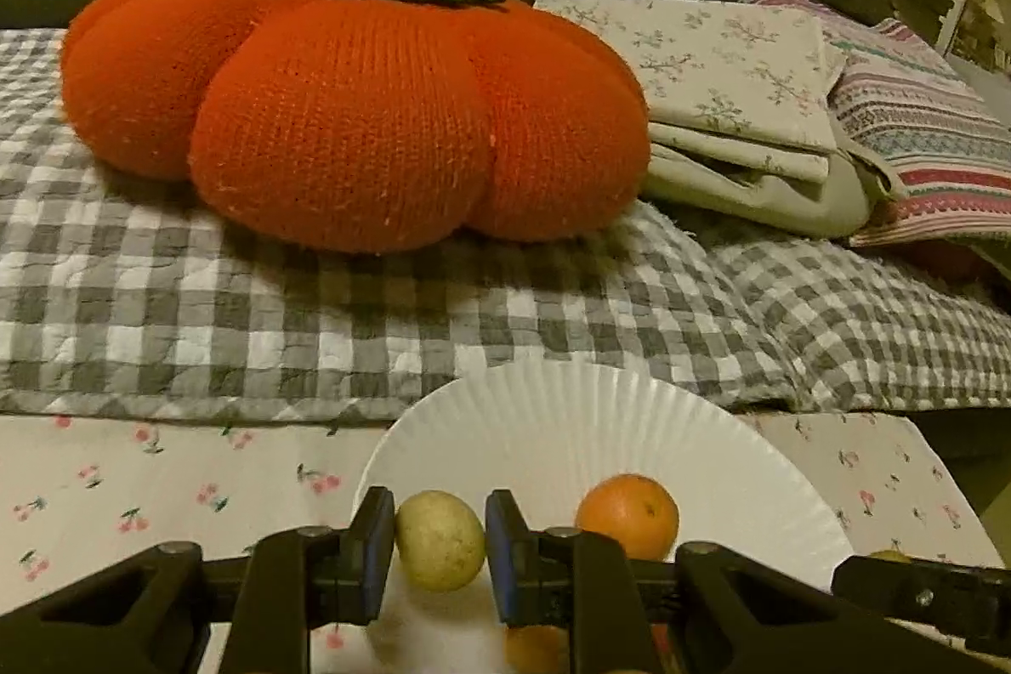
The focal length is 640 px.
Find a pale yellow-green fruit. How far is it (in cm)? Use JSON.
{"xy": [441, 540], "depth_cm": 14.9}
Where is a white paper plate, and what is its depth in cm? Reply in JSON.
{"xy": [535, 412], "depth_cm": 27.2}
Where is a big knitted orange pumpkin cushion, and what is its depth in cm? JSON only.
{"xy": [347, 107], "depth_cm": 23.2}
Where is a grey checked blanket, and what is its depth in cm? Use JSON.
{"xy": [25, 259], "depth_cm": 23.8}
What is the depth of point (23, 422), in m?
0.231
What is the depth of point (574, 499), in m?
0.260
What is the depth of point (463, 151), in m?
0.255
